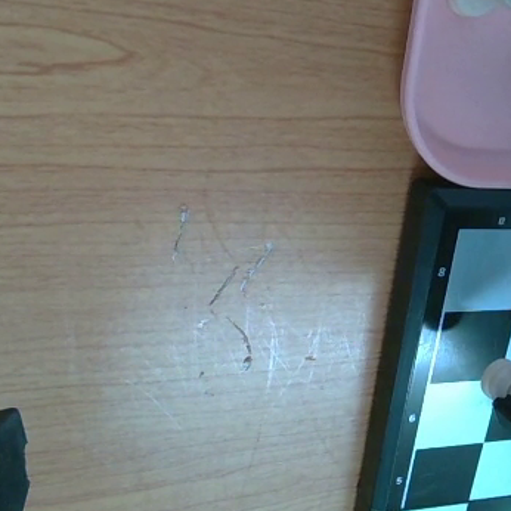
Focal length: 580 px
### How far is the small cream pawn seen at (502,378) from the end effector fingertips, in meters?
0.126 meters away.

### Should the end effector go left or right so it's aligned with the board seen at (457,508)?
From what I can see, right.

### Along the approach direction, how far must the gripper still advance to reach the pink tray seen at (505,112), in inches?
5.3 inches.

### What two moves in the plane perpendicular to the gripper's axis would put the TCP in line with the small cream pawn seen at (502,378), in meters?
Move the gripper 0.072 meters right and 0.055 meters down.

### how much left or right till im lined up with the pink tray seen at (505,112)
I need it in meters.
Should be 0.077 meters right.

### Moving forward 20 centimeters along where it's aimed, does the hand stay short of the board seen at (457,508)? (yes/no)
no

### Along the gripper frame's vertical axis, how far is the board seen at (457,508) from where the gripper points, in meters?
In the end effector's frame, the vertical correction needed to align with the board seen at (457,508) is 0.145 meters down.

